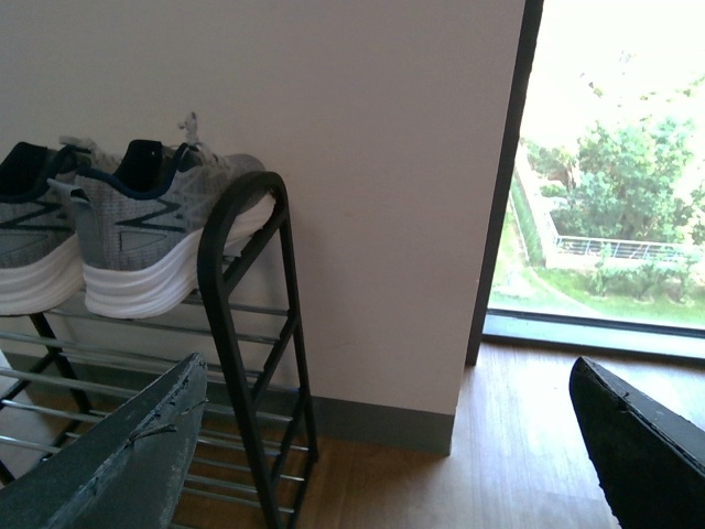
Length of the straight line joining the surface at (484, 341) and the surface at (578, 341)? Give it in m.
0.23

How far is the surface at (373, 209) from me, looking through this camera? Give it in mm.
550

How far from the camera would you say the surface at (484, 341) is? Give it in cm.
112

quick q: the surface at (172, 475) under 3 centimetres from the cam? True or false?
False.

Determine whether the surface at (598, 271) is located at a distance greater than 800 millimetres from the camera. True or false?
True.

